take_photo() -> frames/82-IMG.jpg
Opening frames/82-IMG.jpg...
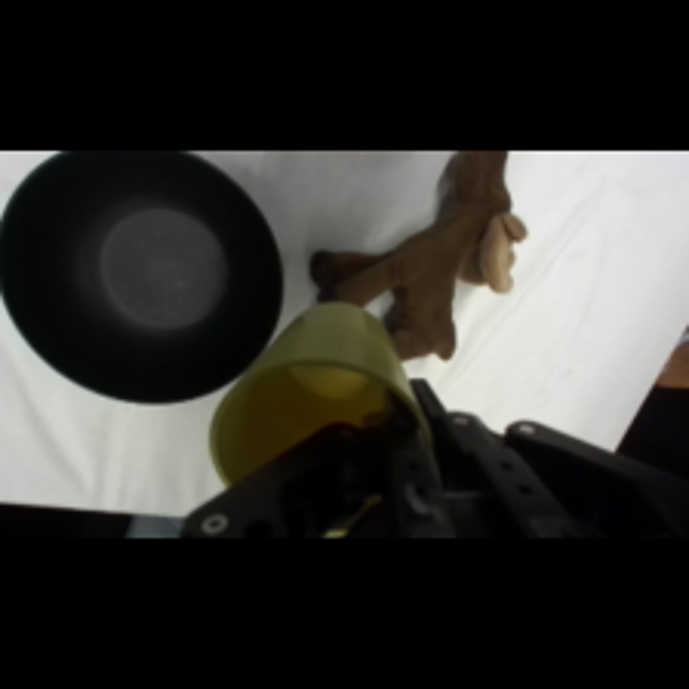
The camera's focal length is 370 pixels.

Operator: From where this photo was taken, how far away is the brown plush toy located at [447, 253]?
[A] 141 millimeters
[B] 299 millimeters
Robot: [B]
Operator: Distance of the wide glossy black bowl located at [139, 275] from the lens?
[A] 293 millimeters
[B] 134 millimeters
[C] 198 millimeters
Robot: [A]
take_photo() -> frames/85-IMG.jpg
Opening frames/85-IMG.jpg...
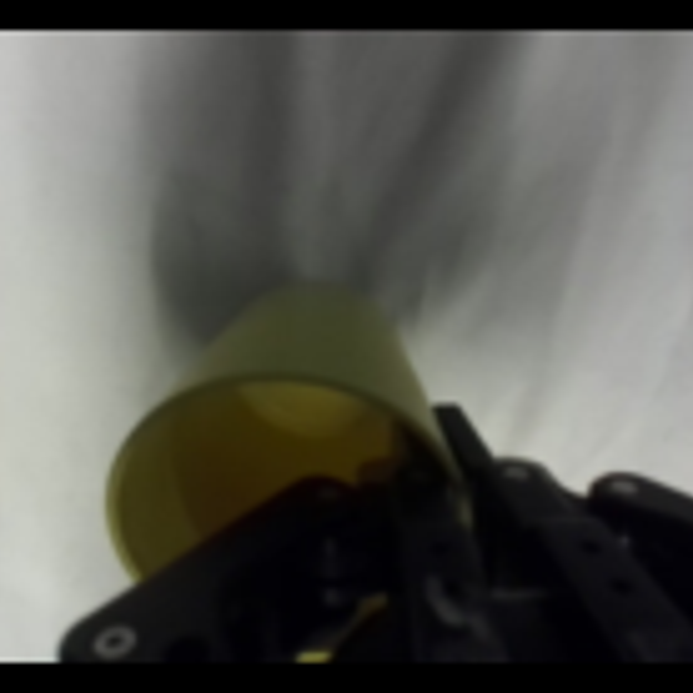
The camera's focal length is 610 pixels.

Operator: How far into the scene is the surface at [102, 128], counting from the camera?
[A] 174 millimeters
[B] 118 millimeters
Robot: [A]
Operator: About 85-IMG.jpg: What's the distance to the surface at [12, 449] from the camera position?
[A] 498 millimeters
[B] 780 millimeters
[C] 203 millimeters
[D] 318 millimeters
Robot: [C]
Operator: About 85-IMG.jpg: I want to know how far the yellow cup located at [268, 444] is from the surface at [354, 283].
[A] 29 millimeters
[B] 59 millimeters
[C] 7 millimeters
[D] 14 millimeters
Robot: [B]
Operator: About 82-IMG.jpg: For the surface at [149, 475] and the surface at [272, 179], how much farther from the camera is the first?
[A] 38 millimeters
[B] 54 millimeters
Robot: [B]
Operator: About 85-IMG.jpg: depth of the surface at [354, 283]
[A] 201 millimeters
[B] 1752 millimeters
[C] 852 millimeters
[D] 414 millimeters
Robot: [A]
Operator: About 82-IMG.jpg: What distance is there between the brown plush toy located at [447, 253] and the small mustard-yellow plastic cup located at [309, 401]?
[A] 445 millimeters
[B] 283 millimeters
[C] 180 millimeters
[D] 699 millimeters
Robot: [C]
